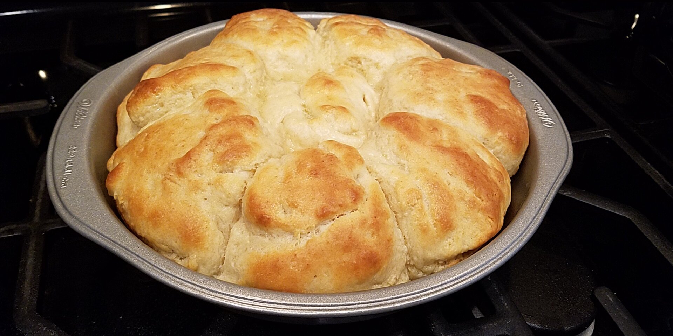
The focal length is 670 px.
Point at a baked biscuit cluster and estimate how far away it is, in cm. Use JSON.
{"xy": [318, 154], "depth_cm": 32.1}
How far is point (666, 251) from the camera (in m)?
0.356
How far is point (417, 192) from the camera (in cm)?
31.8
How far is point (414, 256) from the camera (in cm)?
32.1
